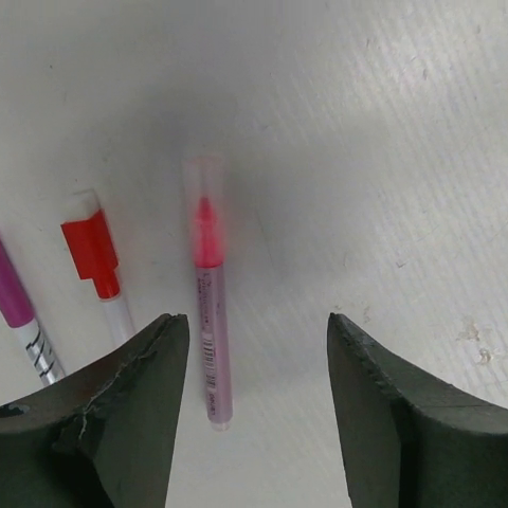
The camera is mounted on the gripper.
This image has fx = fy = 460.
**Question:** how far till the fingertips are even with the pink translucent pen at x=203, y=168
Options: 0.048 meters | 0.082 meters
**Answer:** 0.048 meters

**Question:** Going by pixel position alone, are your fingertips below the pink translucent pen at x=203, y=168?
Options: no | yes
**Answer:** yes

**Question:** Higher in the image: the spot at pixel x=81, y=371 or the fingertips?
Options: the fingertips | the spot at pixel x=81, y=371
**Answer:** the fingertips

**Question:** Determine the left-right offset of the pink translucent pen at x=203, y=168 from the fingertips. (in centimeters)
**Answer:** 1.9 centimeters left

